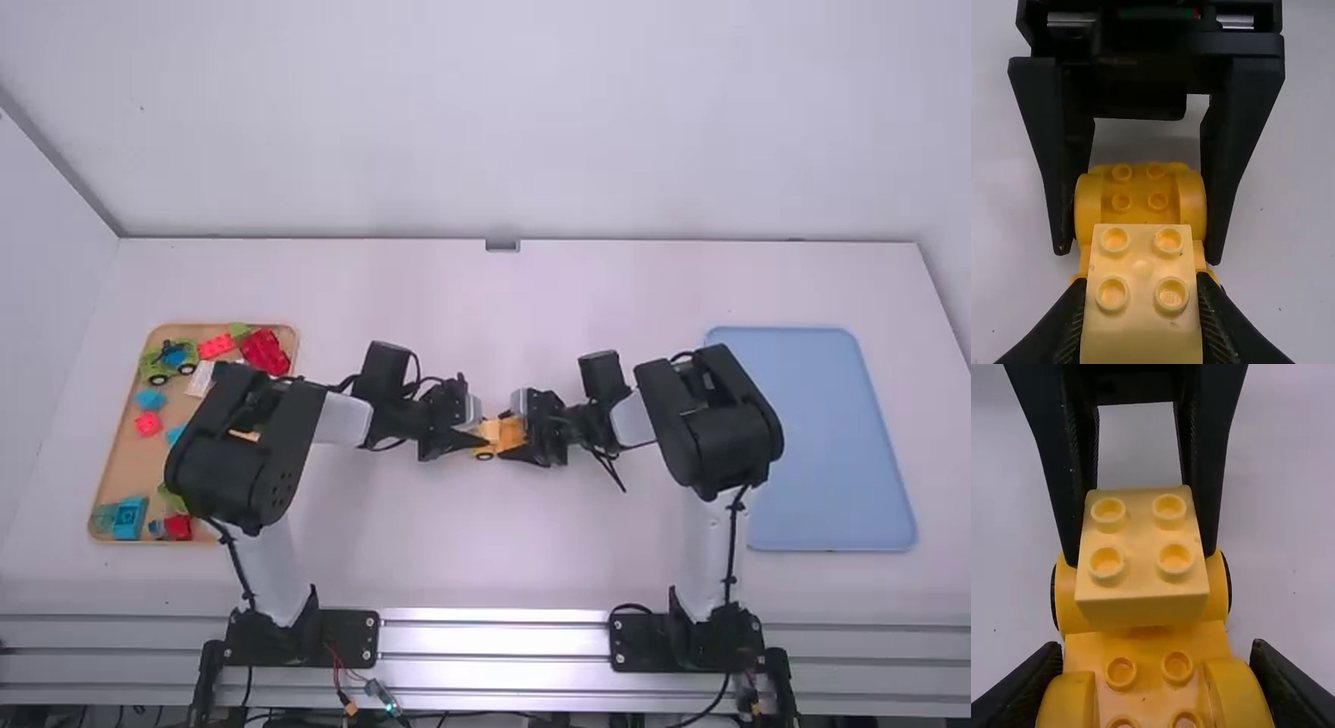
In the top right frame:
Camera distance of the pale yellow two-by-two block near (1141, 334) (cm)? 7.7 centimeters
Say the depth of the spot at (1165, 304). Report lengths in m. 0.079 meters
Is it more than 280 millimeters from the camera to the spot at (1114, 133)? no
